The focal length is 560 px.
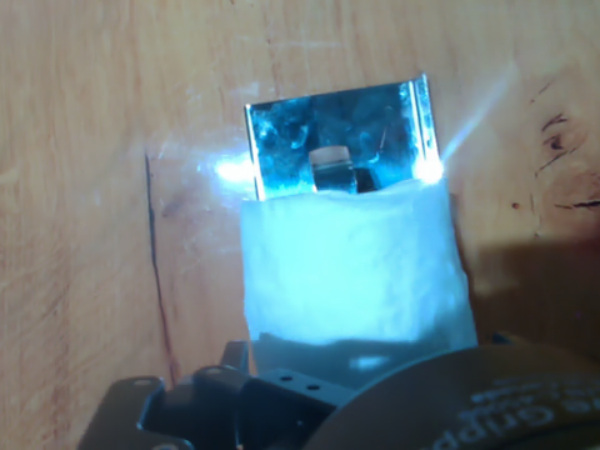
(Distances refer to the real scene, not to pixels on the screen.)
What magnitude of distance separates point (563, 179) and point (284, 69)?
165 millimetres

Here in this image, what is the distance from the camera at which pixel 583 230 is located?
313 millimetres

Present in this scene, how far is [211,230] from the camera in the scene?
0.331 m

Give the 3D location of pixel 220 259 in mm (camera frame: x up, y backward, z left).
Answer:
(-20, -331, 47)

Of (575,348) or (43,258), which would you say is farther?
(43,258)

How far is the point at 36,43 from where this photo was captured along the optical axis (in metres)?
0.340

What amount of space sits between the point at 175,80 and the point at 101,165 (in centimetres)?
6.8

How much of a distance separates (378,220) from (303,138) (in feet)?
0.410

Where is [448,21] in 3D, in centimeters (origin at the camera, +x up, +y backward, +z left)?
(11.3, -31.9, -8.2)

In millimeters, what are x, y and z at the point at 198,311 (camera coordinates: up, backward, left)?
(-51, -332, 60)

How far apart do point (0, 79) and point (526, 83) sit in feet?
1.013

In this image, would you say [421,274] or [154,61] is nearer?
[421,274]

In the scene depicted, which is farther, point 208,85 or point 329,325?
point 208,85

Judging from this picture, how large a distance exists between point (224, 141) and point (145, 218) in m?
0.066

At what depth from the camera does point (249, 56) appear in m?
0.329

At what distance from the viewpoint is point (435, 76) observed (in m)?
0.319

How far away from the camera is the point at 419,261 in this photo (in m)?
0.214

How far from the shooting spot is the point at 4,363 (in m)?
0.342

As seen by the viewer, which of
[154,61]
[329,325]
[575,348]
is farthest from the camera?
[154,61]

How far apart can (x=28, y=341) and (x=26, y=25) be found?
193 mm

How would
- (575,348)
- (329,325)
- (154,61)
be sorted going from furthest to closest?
1. (154,61)
2. (575,348)
3. (329,325)

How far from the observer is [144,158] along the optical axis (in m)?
0.334

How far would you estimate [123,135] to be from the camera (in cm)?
33.5
